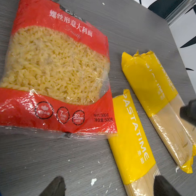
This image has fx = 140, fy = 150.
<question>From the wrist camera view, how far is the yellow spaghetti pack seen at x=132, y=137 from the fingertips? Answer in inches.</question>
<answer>Estimated at 6.4 inches.</answer>
